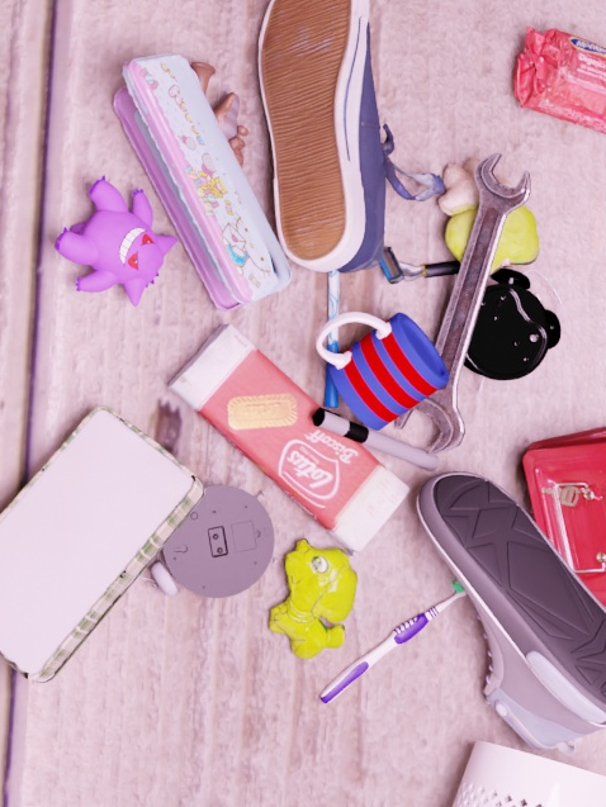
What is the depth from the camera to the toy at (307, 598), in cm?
101.6
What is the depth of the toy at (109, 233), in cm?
97.1
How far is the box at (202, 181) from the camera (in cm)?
95.5
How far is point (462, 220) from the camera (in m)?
1.046
